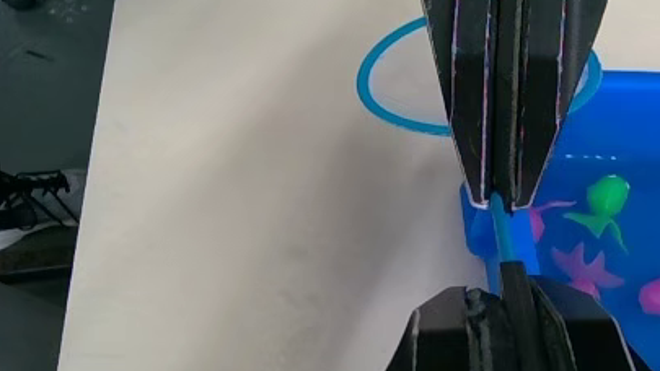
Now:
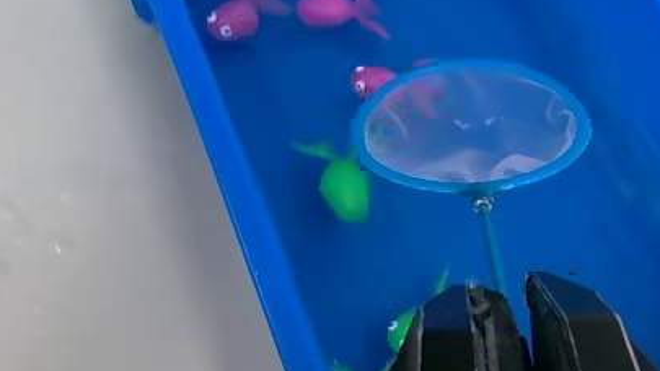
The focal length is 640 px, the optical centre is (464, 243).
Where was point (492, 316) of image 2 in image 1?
on the gripper
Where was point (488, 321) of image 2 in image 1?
on the gripper
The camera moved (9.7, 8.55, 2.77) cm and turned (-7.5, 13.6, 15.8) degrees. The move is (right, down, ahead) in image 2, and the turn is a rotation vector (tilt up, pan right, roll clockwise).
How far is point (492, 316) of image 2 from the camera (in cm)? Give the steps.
Same point in image 1: it moves with the camera, so can't triangulate
Depth ≈ 7.6 cm
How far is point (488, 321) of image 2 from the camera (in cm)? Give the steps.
Same point in image 1: it moves with the camera, so can't triangulate
Depth ≈ 7.6 cm
